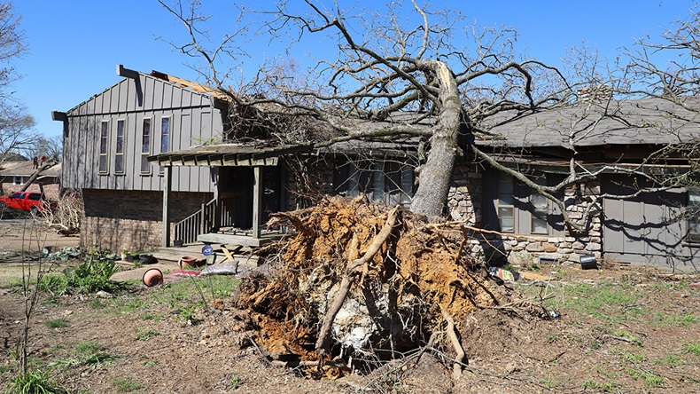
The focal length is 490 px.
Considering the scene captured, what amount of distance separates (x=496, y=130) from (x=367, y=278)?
28.6 ft

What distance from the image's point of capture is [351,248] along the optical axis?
18.6 ft

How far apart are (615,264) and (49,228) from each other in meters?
22.7

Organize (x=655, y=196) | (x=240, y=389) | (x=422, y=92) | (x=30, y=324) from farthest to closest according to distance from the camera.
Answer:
(x=422, y=92) > (x=655, y=196) > (x=30, y=324) > (x=240, y=389)

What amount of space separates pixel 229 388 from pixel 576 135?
951 cm

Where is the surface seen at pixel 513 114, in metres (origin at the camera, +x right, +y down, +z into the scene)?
(4.89, -2.48, 14.55)

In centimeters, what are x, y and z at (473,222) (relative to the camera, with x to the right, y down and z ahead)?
(289, 59, 1136)

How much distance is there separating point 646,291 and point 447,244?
4.41 m

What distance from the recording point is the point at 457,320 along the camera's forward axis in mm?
5871

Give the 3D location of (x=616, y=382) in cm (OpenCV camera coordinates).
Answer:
(257, 179, 470)

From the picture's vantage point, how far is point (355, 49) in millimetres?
11102

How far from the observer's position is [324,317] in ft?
17.4

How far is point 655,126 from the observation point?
9.99m

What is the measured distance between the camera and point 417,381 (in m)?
4.90

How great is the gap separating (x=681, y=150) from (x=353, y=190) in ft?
24.1

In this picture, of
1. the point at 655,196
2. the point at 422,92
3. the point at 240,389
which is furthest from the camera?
the point at 422,92

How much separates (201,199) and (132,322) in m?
9.00

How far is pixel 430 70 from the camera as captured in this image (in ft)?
41.2

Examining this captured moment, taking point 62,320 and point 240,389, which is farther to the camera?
point 62,320

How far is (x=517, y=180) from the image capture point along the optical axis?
11227 millimetres

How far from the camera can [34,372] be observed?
14.8ft

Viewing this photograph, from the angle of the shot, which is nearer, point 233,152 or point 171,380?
point 171,380

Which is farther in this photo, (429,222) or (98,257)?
(98,257)
